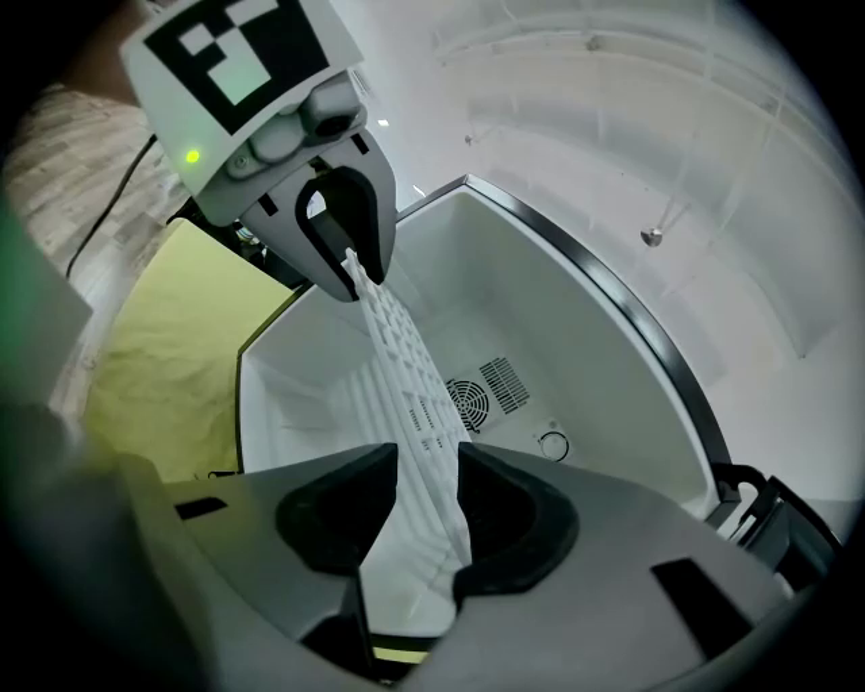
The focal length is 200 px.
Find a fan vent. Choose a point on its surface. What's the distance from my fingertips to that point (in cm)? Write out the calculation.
Where the fingertips would meet: at (417, 438), depth ≈ 10.7 cm
Fan vent: at (469, 398), depth ≈ 32.3 cm
Ahead = object depth - fingertip depth = 32.3 - 10.7 = 21.6 cm
Right of the fingertips ≈ 7.1 cm
Down from the fingertips ≈ 3.8 cm
Total distance = √(ahead² + right² + down²) = √(21.6² + 7.1² + 3.8²) = 23.1 cm
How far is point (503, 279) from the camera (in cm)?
25.8
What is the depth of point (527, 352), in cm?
31.3
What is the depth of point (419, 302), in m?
0.34
